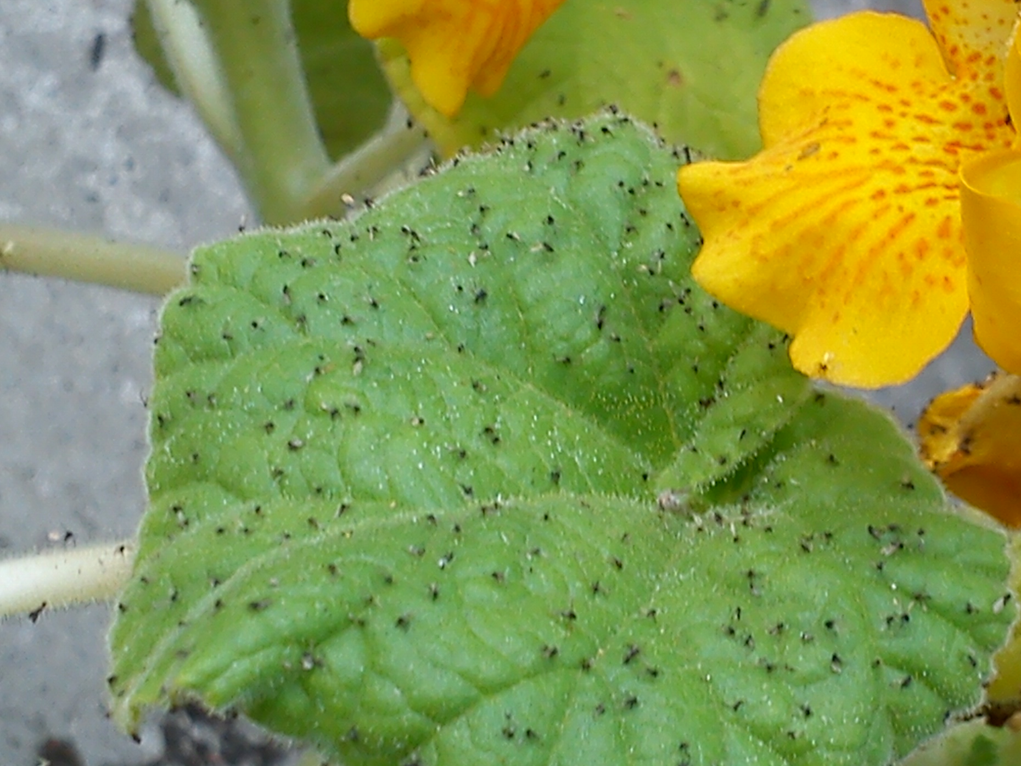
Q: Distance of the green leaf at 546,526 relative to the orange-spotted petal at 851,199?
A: around 30 millimetres
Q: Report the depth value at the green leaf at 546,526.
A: around 147 millimetres
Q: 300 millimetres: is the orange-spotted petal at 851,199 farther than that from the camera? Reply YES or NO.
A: NO
